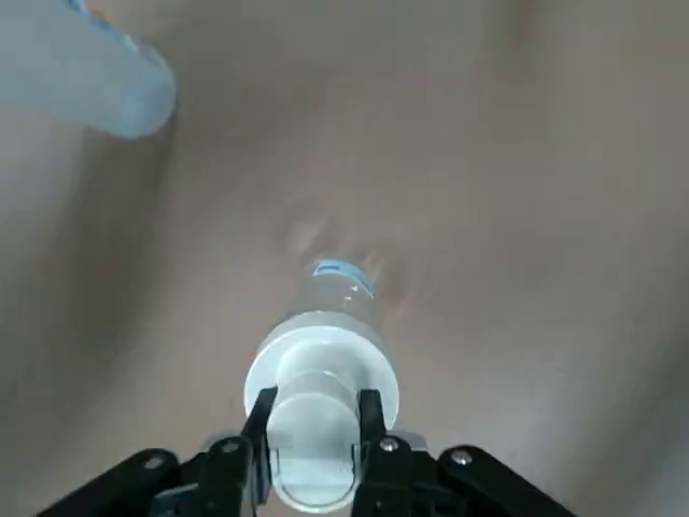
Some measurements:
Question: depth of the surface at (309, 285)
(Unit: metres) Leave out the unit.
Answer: 0.243

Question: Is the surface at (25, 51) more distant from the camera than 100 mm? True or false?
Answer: True.

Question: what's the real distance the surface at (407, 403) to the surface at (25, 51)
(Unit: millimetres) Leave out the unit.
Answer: 413

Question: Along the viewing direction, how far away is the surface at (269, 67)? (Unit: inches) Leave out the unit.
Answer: 15.7

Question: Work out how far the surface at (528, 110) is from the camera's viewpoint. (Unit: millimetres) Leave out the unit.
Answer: 407

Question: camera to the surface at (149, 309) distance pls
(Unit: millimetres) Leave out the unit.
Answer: 422

